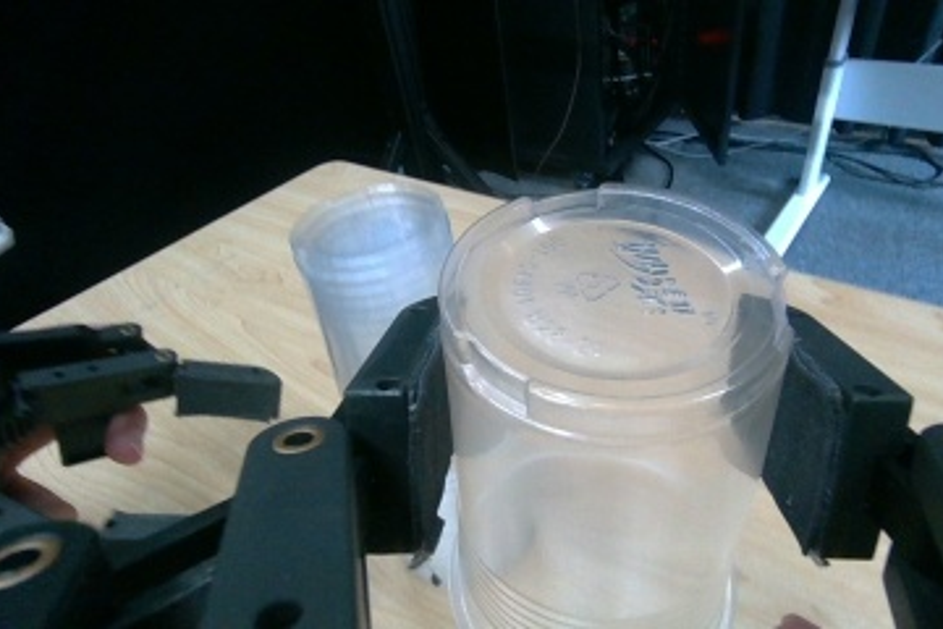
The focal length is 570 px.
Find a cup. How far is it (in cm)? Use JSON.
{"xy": [616, 334], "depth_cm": 7.8}
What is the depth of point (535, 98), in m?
1.601
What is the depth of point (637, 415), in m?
0.070
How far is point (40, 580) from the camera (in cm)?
5.0
